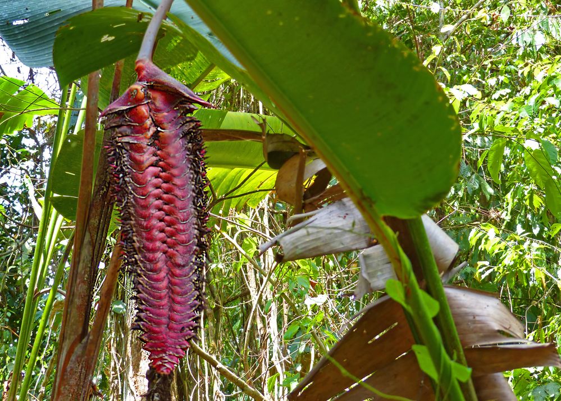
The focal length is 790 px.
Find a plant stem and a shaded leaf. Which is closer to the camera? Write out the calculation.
Plant stem: at (440, 296), depth ~ 126.0 cm
Shaded leaf: at (496, 158), depth ~ 288.1 cm
Comparison: 126.0 < 288.1
Closer to the camera: plant stem
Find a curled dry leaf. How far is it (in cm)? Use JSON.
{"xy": [324, 234], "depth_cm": 130.1}
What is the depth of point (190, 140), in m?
1.24
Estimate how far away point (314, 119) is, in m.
1.13
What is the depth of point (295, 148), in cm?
161.3
